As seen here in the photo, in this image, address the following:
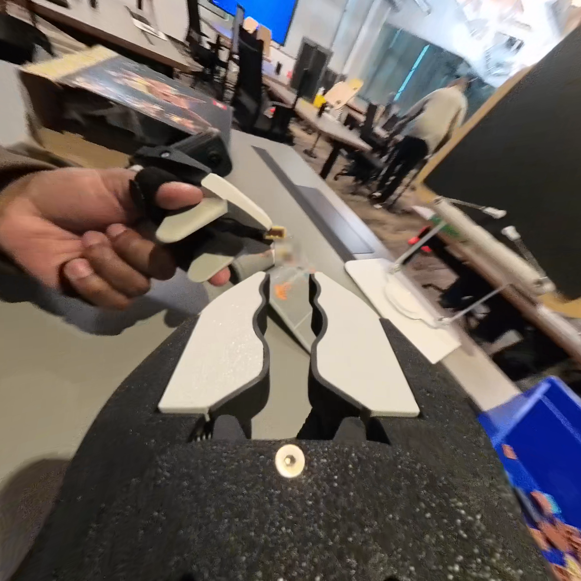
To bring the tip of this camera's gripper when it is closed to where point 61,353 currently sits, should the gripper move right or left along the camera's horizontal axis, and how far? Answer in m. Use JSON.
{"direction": "left", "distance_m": 0.183}

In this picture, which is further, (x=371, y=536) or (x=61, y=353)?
(x=61, y=353)

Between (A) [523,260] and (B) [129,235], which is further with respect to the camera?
(A) [523,260]

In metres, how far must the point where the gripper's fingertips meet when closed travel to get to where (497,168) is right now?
0.441

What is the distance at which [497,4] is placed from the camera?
3934 millimetres

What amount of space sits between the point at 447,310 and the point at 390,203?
254.6cm

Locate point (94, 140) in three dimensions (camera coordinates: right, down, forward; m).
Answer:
(-0.317, -0.242, 0.394)

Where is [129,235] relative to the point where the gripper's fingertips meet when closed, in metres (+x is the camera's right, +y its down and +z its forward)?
(-0.112, -0.030, 0.025)

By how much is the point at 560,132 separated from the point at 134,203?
0.538 meters

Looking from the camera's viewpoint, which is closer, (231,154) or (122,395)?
(122,395)

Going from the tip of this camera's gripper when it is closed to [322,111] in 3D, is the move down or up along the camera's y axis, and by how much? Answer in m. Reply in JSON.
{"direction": "up", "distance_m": 1.748}

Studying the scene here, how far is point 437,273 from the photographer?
116.39 inches

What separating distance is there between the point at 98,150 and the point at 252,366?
0.487m

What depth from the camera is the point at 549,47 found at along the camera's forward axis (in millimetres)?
3655

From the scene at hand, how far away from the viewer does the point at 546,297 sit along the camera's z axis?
345mm

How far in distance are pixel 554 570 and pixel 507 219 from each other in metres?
0.412

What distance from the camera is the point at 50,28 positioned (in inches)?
109.61

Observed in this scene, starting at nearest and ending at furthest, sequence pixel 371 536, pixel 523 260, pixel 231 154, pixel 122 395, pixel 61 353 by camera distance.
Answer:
pixel 371 536 → pixel 122 395 → pixel 61 353 → pixel 523 260 → pixel 231 154

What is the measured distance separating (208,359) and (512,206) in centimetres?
48.8

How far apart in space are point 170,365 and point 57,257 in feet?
0.529

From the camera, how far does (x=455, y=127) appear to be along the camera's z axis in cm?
309.0

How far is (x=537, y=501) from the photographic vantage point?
28.9cm

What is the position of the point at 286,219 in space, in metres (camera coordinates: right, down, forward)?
(-0.008, -0.144, 0.495)

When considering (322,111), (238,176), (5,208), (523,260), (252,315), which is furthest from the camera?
(322,111)

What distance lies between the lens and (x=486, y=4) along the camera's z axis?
13.257ft

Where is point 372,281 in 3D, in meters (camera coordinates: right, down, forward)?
(0.158, -0.018, 0.469)

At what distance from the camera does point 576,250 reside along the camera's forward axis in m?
0.326
